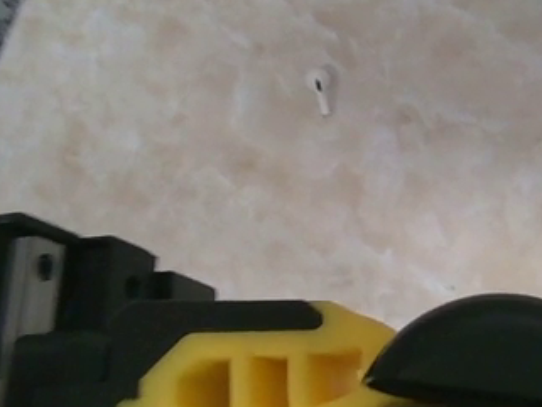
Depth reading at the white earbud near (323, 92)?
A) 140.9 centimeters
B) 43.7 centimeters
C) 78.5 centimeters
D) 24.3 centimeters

B

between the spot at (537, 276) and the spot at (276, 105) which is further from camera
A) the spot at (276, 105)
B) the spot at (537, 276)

A

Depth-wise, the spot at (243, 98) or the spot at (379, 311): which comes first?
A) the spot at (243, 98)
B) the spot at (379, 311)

B

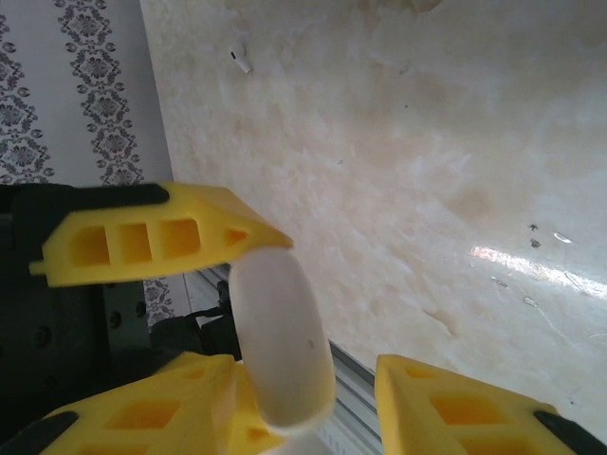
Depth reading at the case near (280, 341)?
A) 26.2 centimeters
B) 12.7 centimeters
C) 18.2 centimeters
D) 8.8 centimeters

D

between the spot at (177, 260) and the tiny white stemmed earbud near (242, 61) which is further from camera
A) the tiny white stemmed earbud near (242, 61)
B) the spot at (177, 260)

A

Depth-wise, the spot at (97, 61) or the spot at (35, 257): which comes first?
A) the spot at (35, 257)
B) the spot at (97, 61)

A

